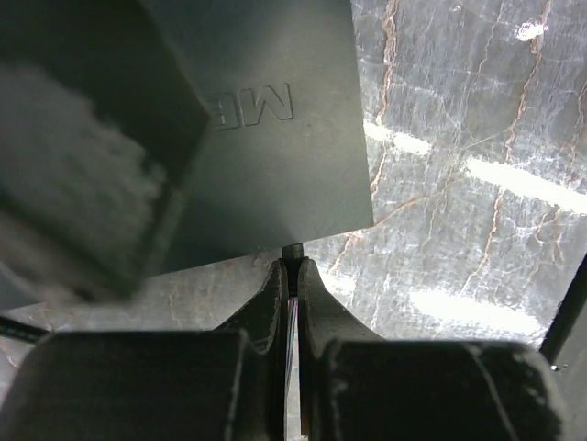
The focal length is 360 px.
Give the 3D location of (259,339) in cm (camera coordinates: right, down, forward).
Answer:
(-0.8, 2.3, 7.1)

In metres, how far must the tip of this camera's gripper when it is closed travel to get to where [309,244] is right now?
0.01

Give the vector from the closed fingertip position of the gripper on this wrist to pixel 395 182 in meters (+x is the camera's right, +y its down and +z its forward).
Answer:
(0.045, -0.036, 0.011)

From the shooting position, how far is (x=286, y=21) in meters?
0.11

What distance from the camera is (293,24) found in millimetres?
111

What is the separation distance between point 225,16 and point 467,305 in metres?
0.17

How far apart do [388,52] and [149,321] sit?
14.9 centimetres

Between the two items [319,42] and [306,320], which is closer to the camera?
[306,320]

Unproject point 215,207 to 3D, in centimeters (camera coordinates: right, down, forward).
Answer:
(-2.8, -0.5, 12.0)

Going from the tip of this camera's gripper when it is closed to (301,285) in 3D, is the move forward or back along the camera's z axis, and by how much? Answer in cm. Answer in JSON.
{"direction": "back", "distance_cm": 3.7}

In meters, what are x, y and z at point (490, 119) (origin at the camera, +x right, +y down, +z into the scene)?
(0.087, -0.046, 0.162)

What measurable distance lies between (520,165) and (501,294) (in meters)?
0.07

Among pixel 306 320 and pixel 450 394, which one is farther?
pixel 306 320

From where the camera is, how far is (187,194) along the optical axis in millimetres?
119

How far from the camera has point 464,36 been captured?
14.9 cm

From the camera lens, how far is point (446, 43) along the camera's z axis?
14.8 centimetres

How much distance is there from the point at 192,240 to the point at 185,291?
4.0 centimetres

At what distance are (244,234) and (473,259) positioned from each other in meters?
0.12

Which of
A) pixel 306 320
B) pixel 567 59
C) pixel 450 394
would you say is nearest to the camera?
pixel 450 394

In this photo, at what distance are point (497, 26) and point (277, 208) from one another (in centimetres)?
12.4

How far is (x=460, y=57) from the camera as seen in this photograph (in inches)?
5.96

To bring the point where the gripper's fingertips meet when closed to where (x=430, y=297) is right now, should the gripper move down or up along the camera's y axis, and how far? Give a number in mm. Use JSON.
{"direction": "down", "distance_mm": 20}

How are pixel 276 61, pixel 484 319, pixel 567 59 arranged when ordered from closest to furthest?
pixel 276 61 → pixel 567 59 → pixel 484 319

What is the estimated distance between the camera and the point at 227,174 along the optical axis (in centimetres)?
11.8

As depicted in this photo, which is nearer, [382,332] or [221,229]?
[221,229]

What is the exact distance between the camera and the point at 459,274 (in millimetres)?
182

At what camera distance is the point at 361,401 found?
0.03m
